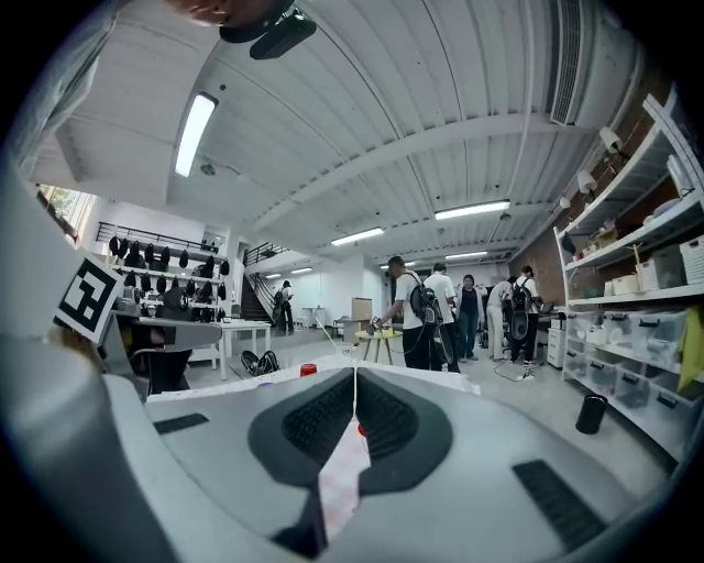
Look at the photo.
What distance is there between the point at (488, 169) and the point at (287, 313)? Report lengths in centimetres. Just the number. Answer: 577.5
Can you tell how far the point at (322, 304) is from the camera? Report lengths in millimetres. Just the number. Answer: 5242
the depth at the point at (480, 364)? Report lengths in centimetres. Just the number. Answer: 232.9
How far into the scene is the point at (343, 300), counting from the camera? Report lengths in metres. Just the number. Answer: 5.029
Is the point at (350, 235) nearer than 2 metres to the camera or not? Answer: no
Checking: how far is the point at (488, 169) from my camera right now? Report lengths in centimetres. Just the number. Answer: 169.3
